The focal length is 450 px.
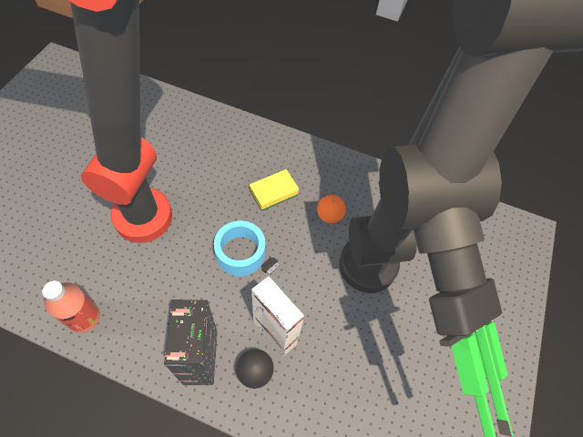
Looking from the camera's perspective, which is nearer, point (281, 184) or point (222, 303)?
point (222, 303)

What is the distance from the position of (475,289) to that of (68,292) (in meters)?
0.629

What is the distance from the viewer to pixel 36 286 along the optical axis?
0.876 m

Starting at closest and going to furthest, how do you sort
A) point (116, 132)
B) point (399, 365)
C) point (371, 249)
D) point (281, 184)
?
point (116, 132)
point (371, 249)
point (399, 365)
point (281, 184)

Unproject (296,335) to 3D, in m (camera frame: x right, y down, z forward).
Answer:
(0.009, 0.201, 0.770)

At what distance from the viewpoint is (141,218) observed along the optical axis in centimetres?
89.5

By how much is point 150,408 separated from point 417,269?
101.5 cm

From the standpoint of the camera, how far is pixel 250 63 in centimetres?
225.5

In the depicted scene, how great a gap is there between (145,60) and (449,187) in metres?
2.116

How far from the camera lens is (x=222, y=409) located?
2.579 ft

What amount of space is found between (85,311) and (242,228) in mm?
326

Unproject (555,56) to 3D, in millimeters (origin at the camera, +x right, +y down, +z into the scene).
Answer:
(1416, -868, 2411)

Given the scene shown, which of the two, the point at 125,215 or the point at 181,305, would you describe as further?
the point at 125,215

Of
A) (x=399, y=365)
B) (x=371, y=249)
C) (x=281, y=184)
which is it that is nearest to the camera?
(x=371, y=249)

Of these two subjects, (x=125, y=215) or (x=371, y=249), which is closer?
(x=371, y=249)

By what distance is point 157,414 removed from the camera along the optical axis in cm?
144.1

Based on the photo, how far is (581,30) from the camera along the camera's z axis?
0.347 m

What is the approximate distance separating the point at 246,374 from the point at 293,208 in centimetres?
37.9

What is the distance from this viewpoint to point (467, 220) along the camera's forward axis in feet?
1.518

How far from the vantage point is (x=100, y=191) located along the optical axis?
2.603 ft

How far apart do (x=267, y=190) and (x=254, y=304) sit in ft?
1.000

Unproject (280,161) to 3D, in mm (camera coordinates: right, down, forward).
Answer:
(-27, -134, 1058)

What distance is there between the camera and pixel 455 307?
45.6 cm
